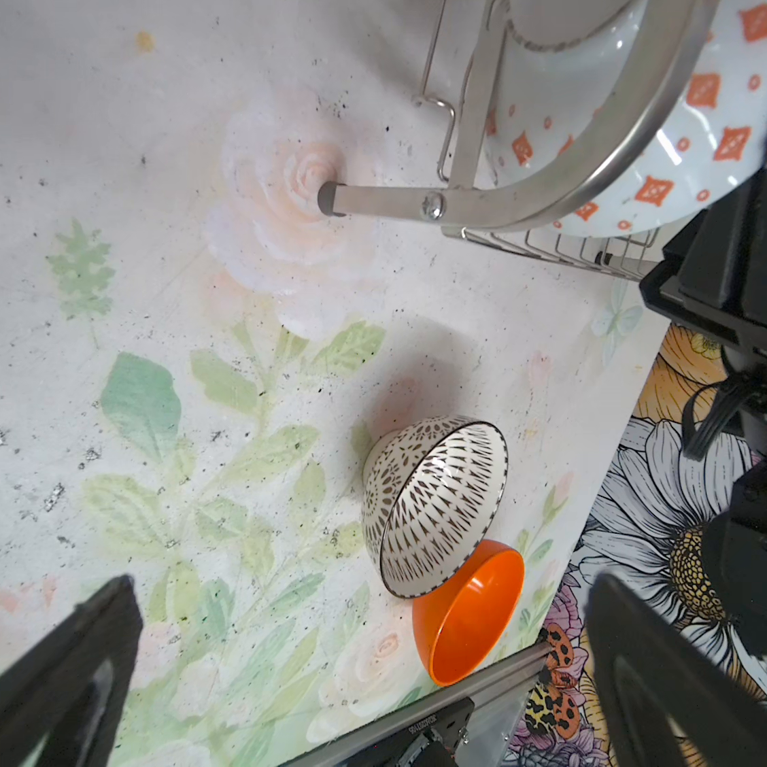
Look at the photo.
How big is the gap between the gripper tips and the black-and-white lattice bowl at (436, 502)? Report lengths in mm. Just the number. 254
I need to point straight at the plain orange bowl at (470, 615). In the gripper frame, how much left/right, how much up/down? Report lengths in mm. right 94 / down 286
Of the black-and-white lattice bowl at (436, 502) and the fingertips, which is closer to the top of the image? the black-and-white lattice bowl at (436, 502)
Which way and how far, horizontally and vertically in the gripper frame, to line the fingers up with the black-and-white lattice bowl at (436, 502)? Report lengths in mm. right 55 / down 160
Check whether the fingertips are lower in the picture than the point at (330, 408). yes
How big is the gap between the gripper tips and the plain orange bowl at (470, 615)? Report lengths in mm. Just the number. 358
